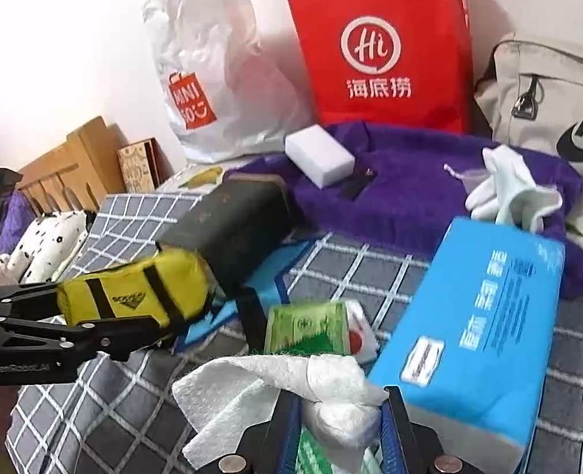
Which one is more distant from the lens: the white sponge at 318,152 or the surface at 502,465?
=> white sponge at 318,152
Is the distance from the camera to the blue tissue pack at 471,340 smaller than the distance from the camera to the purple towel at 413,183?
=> yes
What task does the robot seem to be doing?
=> It seems to be picking up items from a cluttered surface.
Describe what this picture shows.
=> Two robot grippers hold a yellow and black item and a white tissue over a grey checked cloth, with a blue package, a purple towel and several bags around them.
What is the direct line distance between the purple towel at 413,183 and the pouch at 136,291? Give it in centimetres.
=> 31.4
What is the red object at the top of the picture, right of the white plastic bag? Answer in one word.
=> Bag
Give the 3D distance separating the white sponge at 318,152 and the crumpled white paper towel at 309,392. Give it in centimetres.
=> 35.9
